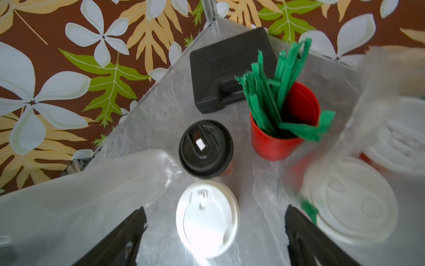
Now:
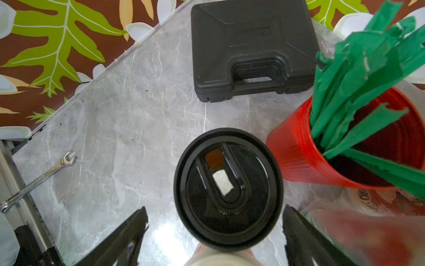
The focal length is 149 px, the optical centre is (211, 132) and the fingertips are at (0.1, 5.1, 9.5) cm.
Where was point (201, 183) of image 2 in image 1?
[190, 146]
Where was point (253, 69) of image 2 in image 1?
[234, 85]
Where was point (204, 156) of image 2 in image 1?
[191, 134]
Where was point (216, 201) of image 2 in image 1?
[197, 153]
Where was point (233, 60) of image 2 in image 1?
[218, 82]
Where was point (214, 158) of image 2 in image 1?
[196, 134]
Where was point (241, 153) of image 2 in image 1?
[209, 130]
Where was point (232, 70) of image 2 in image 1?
[218, 89]
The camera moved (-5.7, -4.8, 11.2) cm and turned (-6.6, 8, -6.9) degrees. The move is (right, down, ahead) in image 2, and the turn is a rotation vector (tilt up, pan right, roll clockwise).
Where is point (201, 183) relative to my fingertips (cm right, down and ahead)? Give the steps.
In image 1: (190, 146)
Lens distortion: small
With the camera's turn undone = (190, 146) rotated by (6.6, -8, 6.9) degrees = (168, 125)
Shift in y = 125 - 183 = -58 px
Pixels from centre = 125 - 132 = -7 px
Depth = (focal length * move down - pixels from centre * move ahead) / shift = (149 * (-4.8) - (-7) * 11.2) / (-58) = (-715.2 - (-78.4)) / (-58) = -636.8 / (-58) = 11.0 cm
Right of the camera ~ -0.7 cm
Down from the camera ~ 3.5 cm
Offset = (right, down, depth) - fingertips = (-0.7, 3.5, 11.0) - (0.1, 5.1, 9.5) = (-0.8, -1.6, 1.5) cm
Between the fingers? no
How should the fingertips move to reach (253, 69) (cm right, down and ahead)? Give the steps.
In image 1: (234, 85)
Lens distortion: small
With the camera's turn undone = (234, 85) rotated by (6.6, -8, 6.9) degrees = (220, 68)
Shift in x = 220 - 253 = -33 px
Pixels from centre = 220 - 211 = 9 px
Depth = (focal length * move right - pixels from centre * move ahead) / shift = (149 * (-5.7) - 9 * 11.2) / (-33) = (-849.3 - 100.8) / (-33) = -950.1 / (-33) = 28.8 cm
Right of the camera ~ 8.0 cm
Down from the camera ~ -11.3 cm
Offset = (right, down, depth) - fingertips = (8.0, -11.3, 28.8) - (0.1, 5.1, 9.5) = (7.9, -16.4, 19.3) cm
Between the fingers? no
